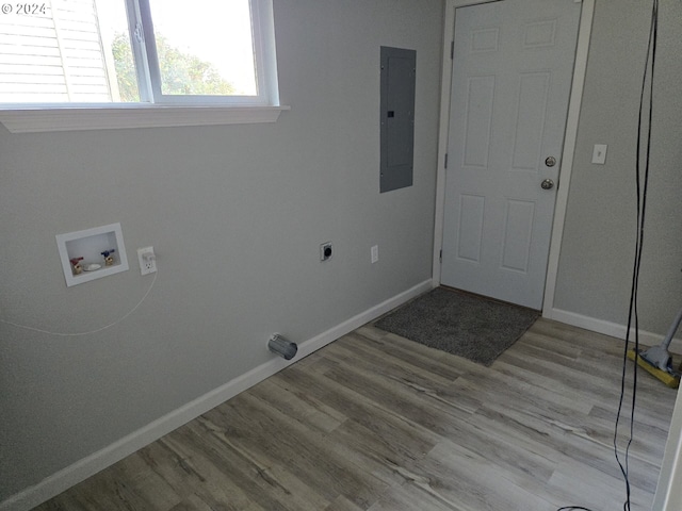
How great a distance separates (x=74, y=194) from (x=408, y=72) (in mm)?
2090

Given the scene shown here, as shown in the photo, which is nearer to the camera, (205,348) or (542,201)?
(205,348)

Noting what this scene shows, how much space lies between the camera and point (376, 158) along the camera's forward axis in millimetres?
2701

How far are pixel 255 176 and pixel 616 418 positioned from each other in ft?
6.63

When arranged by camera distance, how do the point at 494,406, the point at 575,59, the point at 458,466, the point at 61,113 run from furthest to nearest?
the point at 575,59, the point at 494,406, the point at 458,466, the point at 61,113

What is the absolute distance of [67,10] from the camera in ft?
4.71

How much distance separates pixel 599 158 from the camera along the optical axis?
2488 mm

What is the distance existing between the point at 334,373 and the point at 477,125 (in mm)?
1923

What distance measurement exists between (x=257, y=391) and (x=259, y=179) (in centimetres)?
109

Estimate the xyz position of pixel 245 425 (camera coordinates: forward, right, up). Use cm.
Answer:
(198, -44, -79)

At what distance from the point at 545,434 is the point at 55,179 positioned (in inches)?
85.9

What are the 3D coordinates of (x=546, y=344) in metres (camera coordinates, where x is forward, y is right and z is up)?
(2.60, 1.25, -0.54)

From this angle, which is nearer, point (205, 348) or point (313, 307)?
point (205, 348)

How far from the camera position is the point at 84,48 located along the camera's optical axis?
1491 millimetres

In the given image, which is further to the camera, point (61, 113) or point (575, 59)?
point (575, 59)

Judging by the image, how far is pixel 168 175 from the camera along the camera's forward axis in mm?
1736

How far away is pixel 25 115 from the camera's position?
1.33 m

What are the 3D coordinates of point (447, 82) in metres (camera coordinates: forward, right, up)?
(2.99, 0.74, 1.21)

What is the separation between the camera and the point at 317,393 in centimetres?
220

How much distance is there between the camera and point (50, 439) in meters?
1.59

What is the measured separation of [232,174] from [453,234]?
6.28 ft

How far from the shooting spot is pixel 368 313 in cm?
295

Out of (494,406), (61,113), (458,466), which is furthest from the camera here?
(494,406)
